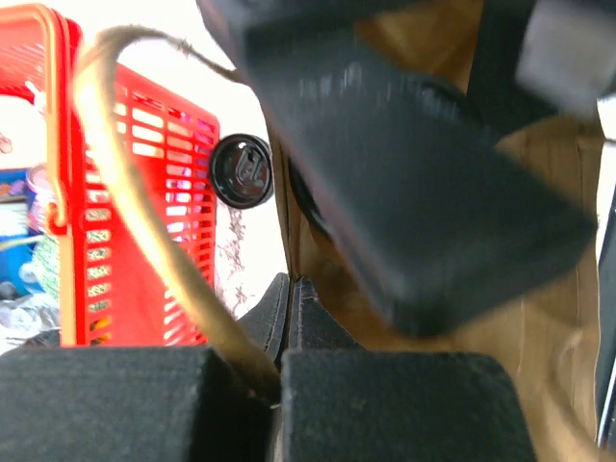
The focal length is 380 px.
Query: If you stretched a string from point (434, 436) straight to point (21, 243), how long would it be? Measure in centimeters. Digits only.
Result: 54.1
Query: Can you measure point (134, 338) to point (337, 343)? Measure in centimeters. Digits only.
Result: 35.1
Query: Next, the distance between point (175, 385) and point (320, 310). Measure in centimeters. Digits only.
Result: 7.3
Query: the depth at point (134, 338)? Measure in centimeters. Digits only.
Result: 37.2
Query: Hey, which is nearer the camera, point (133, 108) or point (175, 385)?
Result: point (175, 385)
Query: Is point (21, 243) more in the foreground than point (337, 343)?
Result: no
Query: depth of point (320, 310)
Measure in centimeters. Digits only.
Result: 10.4
